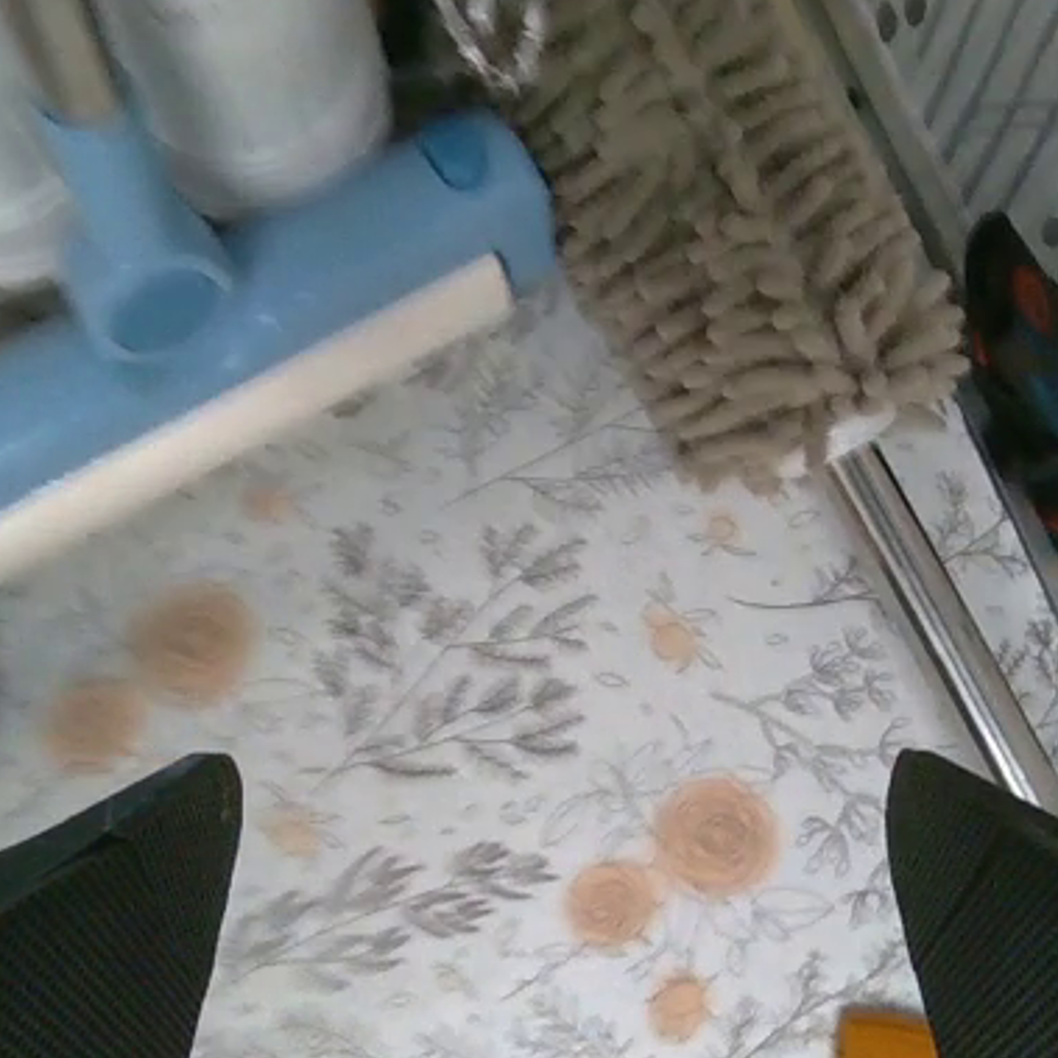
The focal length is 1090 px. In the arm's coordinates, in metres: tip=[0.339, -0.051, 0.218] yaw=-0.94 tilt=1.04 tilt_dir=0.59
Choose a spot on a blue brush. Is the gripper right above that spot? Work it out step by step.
Blue brush: pixel (205, 341)
Spot straight below the gripper: (527, 798)
Error right in the image ≈ -0.088 m
Error up in the image ≈ 0.122 m
Image right, in the arm's axes = (cos(yaw), sin(yaw)) = (cos(-0.94), sin(-0.94)) = (0.590, -0.808)
Image up, in the arm's axes = (-sin(yaw), cos(yaw)) = (0.808, 0.590)
Move = error right × image right + error up × image up = -0.088 × (0.590, -0.808) + 0.122 × (0.808, 0.590) = (0.047, 0.143) m
Target = tip + move = (0.339, -0.051) + (0.047, 0.143) = (0.386, 0.092) m
Distance to move = √(0.047² + 0.143²) = 0.151 m
Lined up (within 0.02 m)? 0.151 ≥ 0.02, so no
